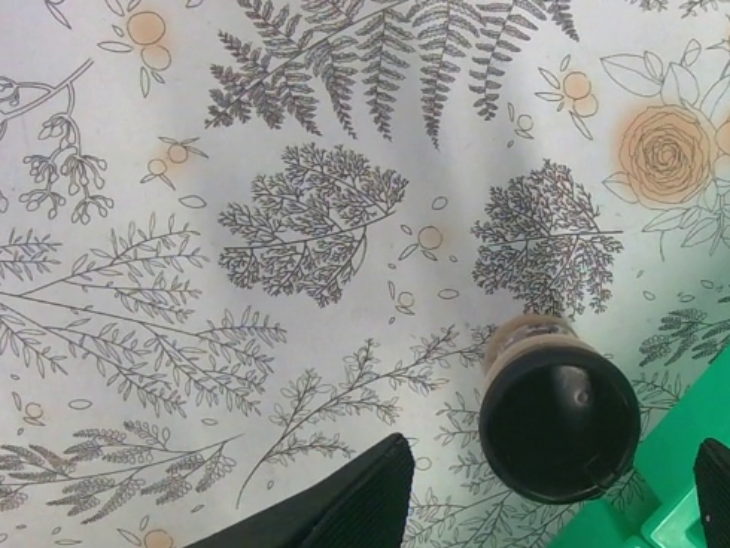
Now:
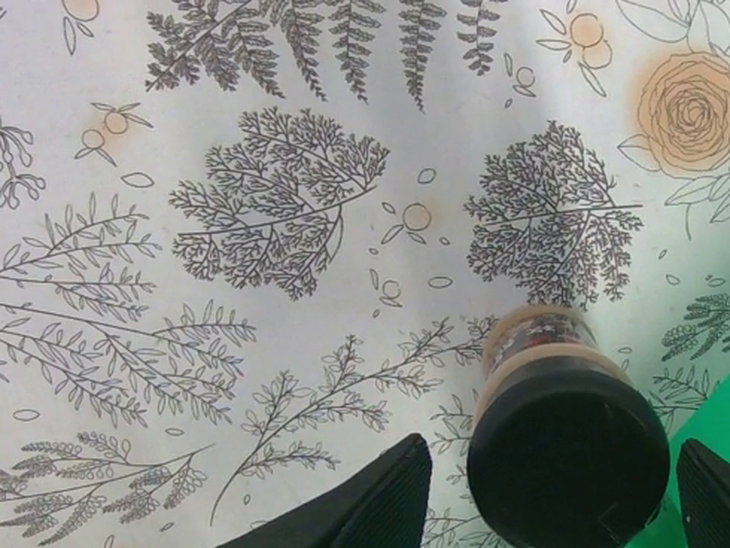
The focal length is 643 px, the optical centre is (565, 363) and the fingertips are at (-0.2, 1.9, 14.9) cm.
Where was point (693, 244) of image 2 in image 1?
[666, 266]
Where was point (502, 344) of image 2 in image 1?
[501, 347]
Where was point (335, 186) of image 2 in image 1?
[361, 210]
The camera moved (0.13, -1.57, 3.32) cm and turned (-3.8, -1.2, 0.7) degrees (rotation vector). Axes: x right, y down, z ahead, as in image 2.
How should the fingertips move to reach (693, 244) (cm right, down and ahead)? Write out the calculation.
In image 1: (666, 266)
Lens distortion: small
Corrected for the turn = (666, 266) rotated by (3.8, 1.2, -0.7) degrees = (680, 220)
Shift in y = 220 - 244 = -24 px
Pixels from centre = 220 - 363 = -143 px
Depth = (focal length * move down - pixels from centre * move ahead) / shift = (643 * (-1.57) - (-143) * 3.32) / (-24) = (-1009.51 - (-474.76)) / (-24) = -534.75 / (-24) = 22.3 cm
Right of the camera = (x - centre x) * depth / focal length = (693 - 565) * 22.3 / 643 = 4.4 cm
Down from the camera = (y - centre y) * depth / focal length = (244 - 363) * 22.3 / 643 = -4.1 cm
From the fingertips = (right, down, depth) - fingertips = (4.4, -4.1, 22.3) - (-0.2, 1.9, 14.9) = (4.6, -6.0, 7.4) cm
Between the fingers? no
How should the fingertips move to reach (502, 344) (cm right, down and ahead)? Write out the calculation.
In image 1: (501, 347)
Lens distortion: small
Corrected for the turn = (501, 347) rotated by (3.8, 1.2, -0.7) degrees = (514, 305)
Shift in y = 305 - 344 = -39 px
Pixels from centre = 305 - 363 = -58 px
Depth = (focal length * move down - pixels from centre * move ahead) / shift = (643 * (-1.57) - (-58) * 3.32) / (-39) = (-1009.51 - (-192.56)) / (-39) = -816.95 / (-39) = 20.9 cm
Right of the camera = (x - centre x) * depth / focal length = (502 - 565) * 20.9 / 643 = -2.0 cm
Down from the camera = (y - centre y) * depth / focal length = (344 - 363) * 20.9 / 643 = -0.6 cm
From the fingertips = (right, down, depth) - fingertips = (-2.0, -0.6, 20.9) - (-0.2, 1.9, 14.9) = (-1.8, -2.5, 6.0) cm
Between the fingers? no
